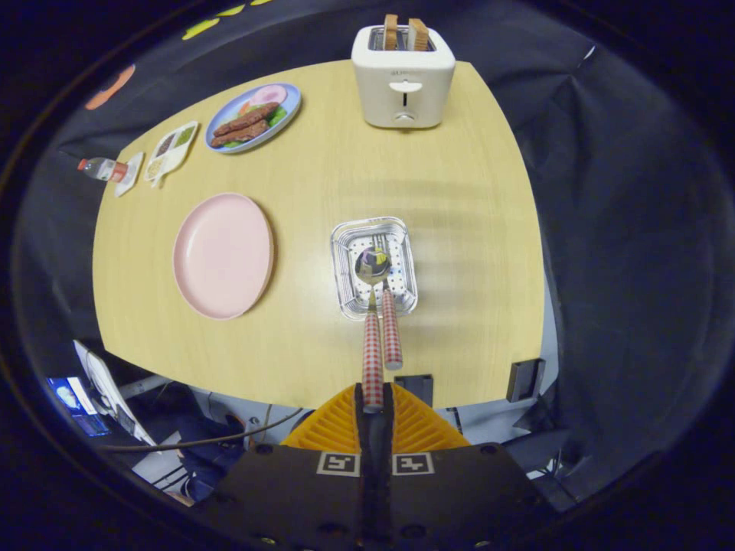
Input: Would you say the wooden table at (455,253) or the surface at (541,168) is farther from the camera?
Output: The surface at (541,168) is further away.
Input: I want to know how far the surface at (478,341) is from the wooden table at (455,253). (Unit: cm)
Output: About 14.4cm.
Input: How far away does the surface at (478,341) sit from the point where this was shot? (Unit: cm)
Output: 30.3cm from the camera.
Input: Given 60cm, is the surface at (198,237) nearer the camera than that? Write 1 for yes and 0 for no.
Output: 1
